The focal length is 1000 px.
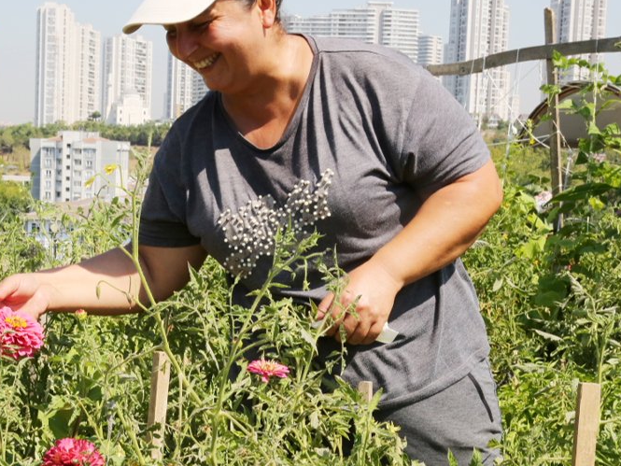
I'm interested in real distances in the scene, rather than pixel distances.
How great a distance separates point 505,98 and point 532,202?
1925 millimetres

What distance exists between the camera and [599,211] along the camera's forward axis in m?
4.14

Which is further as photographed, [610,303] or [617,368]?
[610,303]

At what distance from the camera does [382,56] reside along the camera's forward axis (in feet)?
5.91

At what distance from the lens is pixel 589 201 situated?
14.7 ft

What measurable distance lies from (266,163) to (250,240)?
141mm

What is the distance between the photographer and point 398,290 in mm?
1658

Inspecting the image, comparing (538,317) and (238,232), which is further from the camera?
(538,317)

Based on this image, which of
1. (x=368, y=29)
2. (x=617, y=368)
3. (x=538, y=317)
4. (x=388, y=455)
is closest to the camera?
(x=388, y=455)

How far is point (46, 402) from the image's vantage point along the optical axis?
173cm

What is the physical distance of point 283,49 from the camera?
5.82 ft

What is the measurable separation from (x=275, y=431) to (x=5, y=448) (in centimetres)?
49

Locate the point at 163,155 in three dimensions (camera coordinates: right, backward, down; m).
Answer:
(-0.29, -1.95, -0.15)

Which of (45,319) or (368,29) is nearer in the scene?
(45,319)

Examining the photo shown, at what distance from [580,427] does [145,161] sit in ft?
2.27

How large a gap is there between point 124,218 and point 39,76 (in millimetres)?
47704

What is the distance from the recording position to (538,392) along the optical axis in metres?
2.31

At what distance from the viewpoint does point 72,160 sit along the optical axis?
8.18 meters

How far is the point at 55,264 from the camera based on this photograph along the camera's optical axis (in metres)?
2.58

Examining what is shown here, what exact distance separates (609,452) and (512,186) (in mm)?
3617

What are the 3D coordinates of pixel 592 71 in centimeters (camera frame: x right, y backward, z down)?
(130, -488, -75)

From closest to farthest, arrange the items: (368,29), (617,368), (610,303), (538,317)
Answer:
(617,368)
(610,303)
(538,317)
(368,29)

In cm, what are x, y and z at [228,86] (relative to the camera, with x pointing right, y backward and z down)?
(-14, -174, -25)
